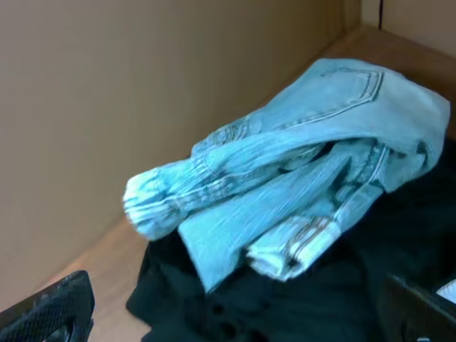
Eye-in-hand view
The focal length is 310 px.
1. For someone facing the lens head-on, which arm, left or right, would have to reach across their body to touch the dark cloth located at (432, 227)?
Right
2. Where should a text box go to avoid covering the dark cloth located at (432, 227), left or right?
Left
